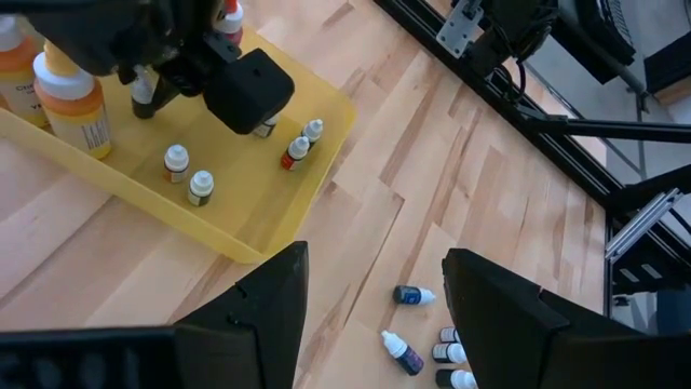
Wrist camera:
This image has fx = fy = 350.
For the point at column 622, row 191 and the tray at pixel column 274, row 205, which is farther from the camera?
The point at column 622, row 191.
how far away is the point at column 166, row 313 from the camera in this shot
26.9 centimeters.
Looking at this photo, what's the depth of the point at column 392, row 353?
33.1 centimeters.
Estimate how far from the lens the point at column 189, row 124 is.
33.4 centimeters.
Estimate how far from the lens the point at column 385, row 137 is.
44.8 centimeters.
